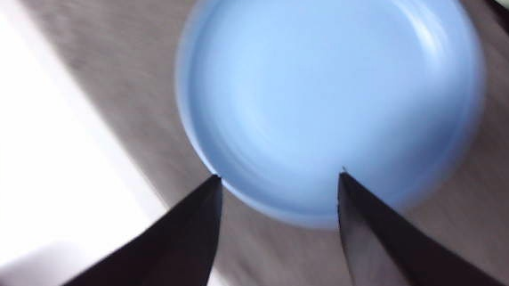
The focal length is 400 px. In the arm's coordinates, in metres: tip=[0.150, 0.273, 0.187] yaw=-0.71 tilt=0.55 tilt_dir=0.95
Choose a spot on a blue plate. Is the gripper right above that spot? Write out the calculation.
Blue plate: at (328, 59)
Going straight down, the gripper lands at: (288, 173)
Error right in the image ≈ 0.029 m
Error up in the image ≈ 0.083 m
Image right, in the arm's axes = (cos(yaw), sin(yaw)) = (cos(-0.71), sin(-0.71)) = (0.758, -0.652)
Image up, in the arm's axes = (-sin(yaw), cos(yaw)) = (0.652, 0.758)
Move = error right * image right + error up * image up = 0.029 * (0.758, -0.652) + 0.083 * (0.652, 0.758) = (0.076, 0.044) m
Goal = tip + move = (0.150, 0.273) + (0.076, 0.044) = (0.226, 0.317) m
Distance to move = sqrt(0.076^2 + 0.044^2) = 0.088 m
Lined up (within 0.02 m)? 0.088 >= 0.02, so no
